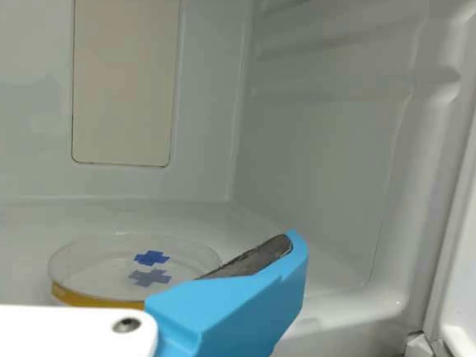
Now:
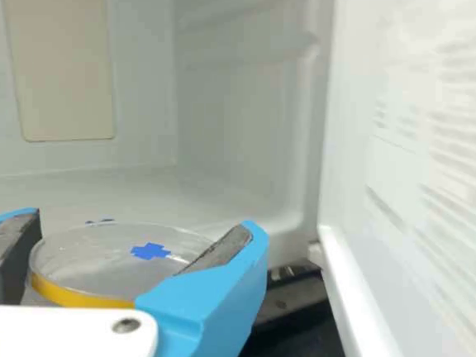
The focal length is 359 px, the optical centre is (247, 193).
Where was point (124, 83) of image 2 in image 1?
[186, 108]
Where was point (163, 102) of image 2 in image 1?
[224, 132]
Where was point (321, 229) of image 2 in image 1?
[445, 329]
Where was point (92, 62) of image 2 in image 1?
[157, 83]
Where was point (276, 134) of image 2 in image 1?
[375, 187]
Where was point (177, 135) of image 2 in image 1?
[234, 169]
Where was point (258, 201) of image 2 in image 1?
[337, 265]
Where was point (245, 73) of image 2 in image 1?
[336, 110]
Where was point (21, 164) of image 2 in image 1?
[64, 184]
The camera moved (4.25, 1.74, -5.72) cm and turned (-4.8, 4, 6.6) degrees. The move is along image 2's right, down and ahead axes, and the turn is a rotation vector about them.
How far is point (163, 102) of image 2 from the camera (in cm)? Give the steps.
Match in image 1: (224, 132)
Lens distortion: small
Without the rotation = (224, 132) rotated by (4.8, -4, -6.6) degrees = (189, 105)
Shift in x = 189 - 163 = 26 px
Pixels from centre = 189 - 247 = -58 px
Depth = (focal length × move right - pixels from centre × move ahead) / shift = (359 × 4.25 - (-58) × (-5.72)) / 26 = (1525.75 - 331.76) / 26 = 1193.99 / 26 = 45.9 cm
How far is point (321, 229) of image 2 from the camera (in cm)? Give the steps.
Match in image 1: (445, 329)
Lens distortion: small
Without the rotation = (445, 329) rotated by (4.8, -4, -6.6) degrees = (421, 271)
Shift in x = 421 - 321 = 100 px
Pixels from centre = 421 - 247 = 174 px
Depth = (focal length × move right - pixels from centre × move ahead) / shift = (359 × 4.25 - 174 × (-5.72)) / 100 = (1525.75 - (-995.28)) / 100 = 2521.03 / 100 = 25.2 cm
